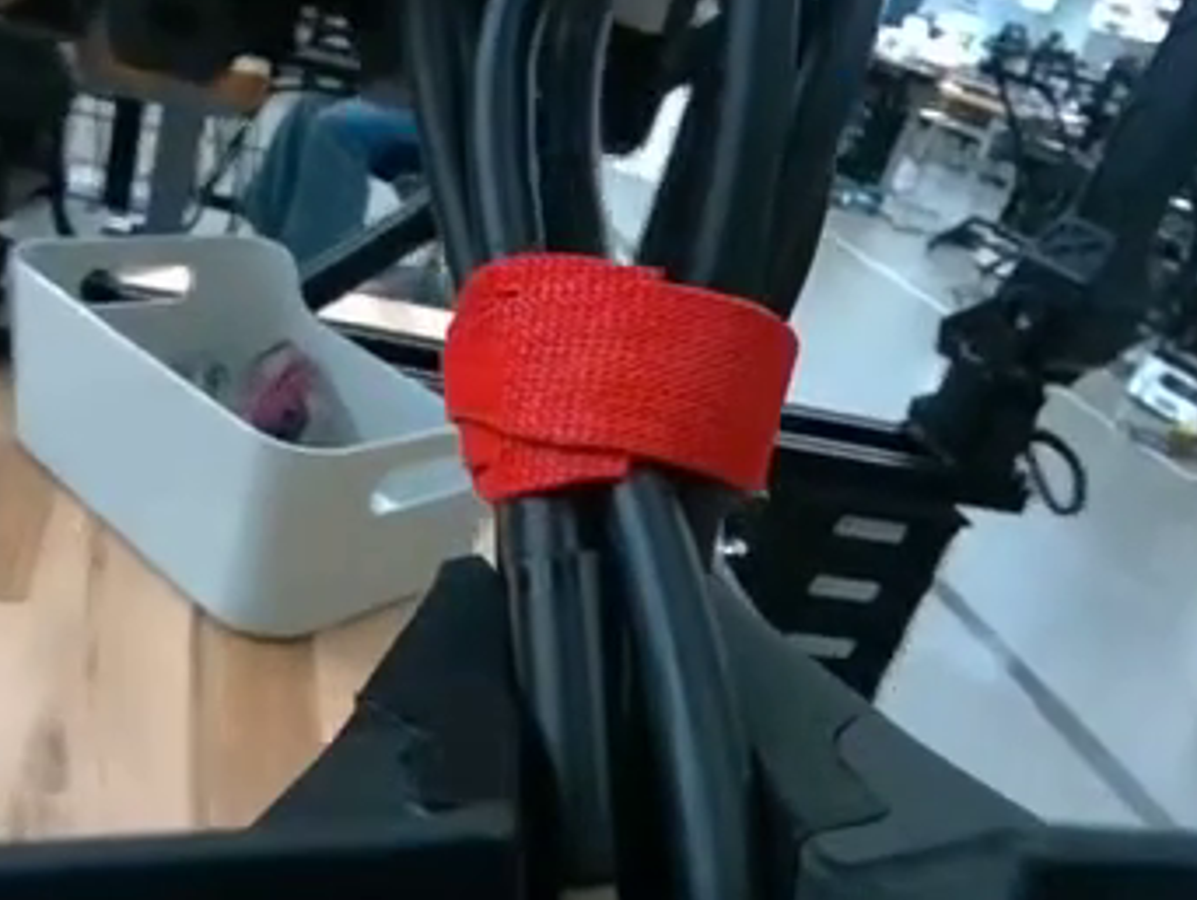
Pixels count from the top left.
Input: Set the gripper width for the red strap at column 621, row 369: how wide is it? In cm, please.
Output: Approximately 1.6 cm.
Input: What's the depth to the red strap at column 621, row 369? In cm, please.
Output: Approximately 8.5 cm.
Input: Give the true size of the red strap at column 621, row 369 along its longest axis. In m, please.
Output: Approximately 0.027 m.
